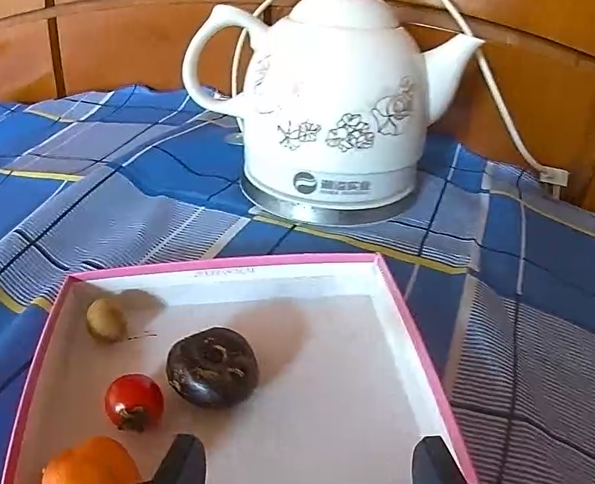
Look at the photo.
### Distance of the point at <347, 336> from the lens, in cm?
around 24.7 cm

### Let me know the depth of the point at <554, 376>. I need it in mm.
around 231 mm

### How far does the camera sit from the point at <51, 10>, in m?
around 0.582 m

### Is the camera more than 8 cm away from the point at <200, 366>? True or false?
true

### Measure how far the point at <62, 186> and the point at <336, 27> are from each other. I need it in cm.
around 28.7 cm

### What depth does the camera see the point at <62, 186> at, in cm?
around 39.8 cm

